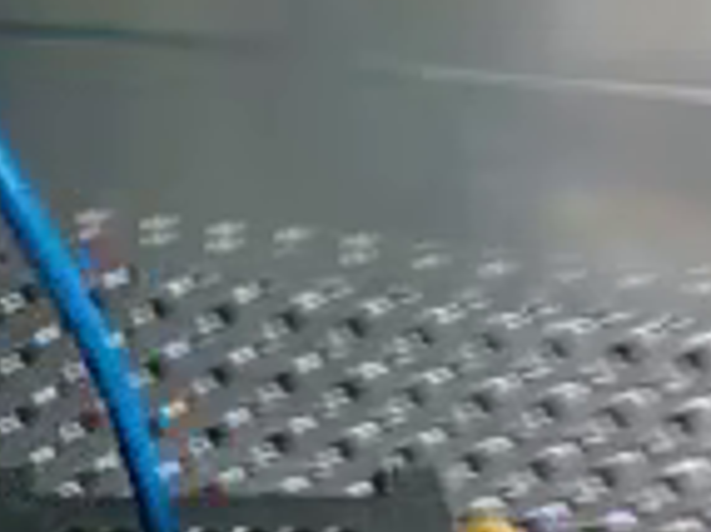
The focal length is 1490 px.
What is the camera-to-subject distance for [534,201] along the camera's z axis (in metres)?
0.443

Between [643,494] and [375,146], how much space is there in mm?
138

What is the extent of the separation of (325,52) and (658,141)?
0.098 metres

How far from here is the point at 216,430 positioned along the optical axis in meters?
0.462

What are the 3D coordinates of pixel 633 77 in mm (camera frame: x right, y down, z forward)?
(77, -52, 435)

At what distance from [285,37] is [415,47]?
0.036 m

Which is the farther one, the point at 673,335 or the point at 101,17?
the point at 673,335

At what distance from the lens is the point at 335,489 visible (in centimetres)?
46.7

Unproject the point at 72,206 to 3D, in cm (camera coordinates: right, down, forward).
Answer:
(-8.4, -1.8, 43.8)

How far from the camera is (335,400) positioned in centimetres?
45.8

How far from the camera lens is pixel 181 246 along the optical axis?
0.442 m

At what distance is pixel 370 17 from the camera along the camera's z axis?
0.427 m

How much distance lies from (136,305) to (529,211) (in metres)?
0.119

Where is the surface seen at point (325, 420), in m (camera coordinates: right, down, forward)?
(-0.009, 0.047, 0.459)

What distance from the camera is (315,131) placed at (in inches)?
17.13

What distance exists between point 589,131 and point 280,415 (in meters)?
0.123

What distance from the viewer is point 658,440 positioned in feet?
1.526

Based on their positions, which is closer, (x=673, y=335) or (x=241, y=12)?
(x=241, y=12)

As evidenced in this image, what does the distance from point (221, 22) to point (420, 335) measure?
4.35 inches

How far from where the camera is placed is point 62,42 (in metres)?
0.425

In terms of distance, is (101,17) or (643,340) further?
(643,340)
